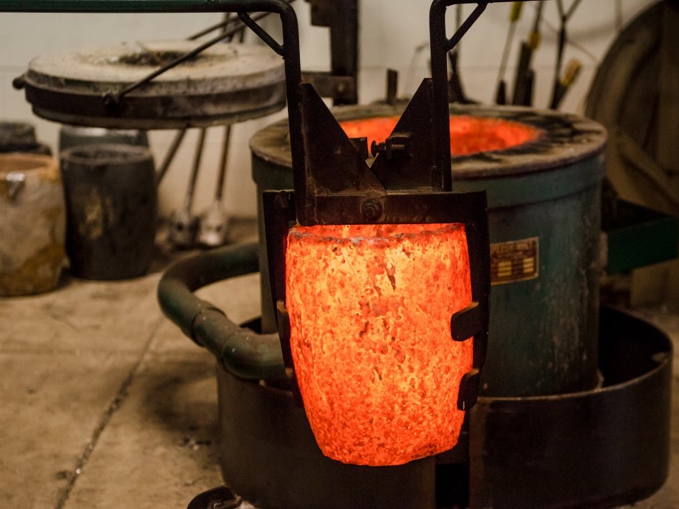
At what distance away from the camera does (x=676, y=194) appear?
12.9 feet

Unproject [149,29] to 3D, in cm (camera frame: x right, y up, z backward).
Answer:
(-82, 98, -507)

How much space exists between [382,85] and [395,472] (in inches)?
108

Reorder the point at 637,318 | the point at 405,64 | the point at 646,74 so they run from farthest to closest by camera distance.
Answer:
the point at 405,64 > the point at 646,74 > the point at 637,318

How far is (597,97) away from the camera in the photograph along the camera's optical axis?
4122 mm

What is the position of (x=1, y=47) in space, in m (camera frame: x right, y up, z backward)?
(-1.47, 0.90, -5.09)

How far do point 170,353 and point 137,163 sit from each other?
3.18ft

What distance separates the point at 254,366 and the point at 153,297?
1.91 meters

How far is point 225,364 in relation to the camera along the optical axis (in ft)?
8.50

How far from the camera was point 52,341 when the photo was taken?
390 centimetres

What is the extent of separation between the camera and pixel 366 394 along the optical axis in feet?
4.59

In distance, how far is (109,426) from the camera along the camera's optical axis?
3.24 metres

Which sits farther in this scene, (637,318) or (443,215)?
(637,318)

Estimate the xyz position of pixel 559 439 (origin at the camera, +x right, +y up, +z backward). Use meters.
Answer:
(0.49, -0.41, -2.56)

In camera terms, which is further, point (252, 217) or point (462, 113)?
point (252, 217)

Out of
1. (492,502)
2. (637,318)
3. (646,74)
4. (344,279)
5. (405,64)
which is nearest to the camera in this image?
(344,279)

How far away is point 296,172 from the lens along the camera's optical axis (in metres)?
1.44

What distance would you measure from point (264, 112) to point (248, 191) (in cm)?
255

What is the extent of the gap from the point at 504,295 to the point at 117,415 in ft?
4.35

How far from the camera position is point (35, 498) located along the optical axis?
2830mm

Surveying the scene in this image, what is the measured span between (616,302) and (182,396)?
5.08 feet

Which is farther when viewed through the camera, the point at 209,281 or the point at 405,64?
the point at 405,64

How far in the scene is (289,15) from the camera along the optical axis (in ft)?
4.82
